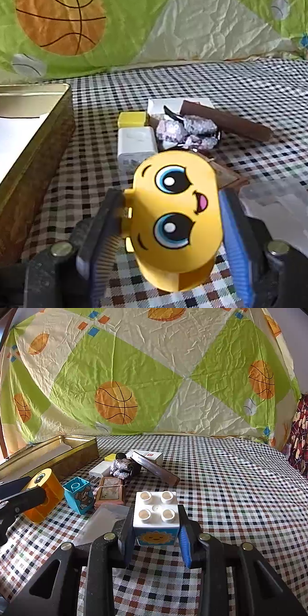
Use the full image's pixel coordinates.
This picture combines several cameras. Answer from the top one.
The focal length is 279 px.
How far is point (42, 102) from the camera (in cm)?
32.5
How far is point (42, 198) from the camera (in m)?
0.211
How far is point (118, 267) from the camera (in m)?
0.159
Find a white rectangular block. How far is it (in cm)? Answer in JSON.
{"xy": [135, 144], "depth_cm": 25.8}
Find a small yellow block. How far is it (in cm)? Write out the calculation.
Position in the image: (132, 119)
Opposite edges: (117, 120), (147, 117)
Size in pixels = √((147 - 117)² + (120 - 117)²) = 30 px
Real size ≈ 3.2 cm
Distance = focal length · real size / size in pixels = 279 · 3.2 / 30 = 29.8 cm
